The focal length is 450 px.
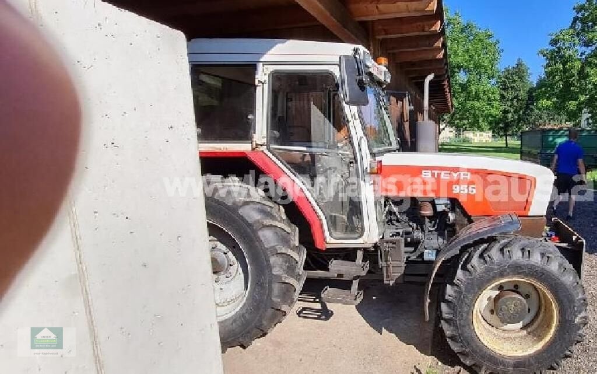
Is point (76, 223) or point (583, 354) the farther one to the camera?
point (583, 354)

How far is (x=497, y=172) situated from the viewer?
3.78 metres

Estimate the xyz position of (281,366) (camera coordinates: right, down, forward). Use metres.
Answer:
(-0.12, 1.34, 3.33)

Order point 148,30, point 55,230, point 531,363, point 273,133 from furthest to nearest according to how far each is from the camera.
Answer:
point 273,133
point 531,363
point 148,30
point 55,230

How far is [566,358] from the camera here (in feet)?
10.6

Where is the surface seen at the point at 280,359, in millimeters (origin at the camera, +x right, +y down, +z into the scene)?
(-137, 1326, 3439)

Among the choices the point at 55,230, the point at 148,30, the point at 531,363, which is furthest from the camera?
the point at 531,363

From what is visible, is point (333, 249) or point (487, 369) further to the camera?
point (333, 249)

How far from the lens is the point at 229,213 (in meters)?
3.54

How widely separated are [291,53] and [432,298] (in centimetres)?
254

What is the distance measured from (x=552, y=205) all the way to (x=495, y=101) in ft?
82.1

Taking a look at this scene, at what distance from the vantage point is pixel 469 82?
1211 inches

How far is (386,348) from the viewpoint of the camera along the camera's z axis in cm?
352

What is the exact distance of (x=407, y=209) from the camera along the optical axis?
4.04 m

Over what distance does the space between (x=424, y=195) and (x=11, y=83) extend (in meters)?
3.12

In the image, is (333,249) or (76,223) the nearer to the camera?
(76,223)

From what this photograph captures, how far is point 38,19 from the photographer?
5.67 ft

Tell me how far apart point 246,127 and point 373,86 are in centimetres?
116

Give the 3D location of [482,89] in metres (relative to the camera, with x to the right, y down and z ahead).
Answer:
(12.56, -6.65, 30.45)

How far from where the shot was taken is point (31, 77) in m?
1.71

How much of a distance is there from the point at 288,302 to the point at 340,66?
1.87 metres

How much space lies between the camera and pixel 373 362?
131 inches

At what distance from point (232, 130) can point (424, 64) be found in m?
7.23
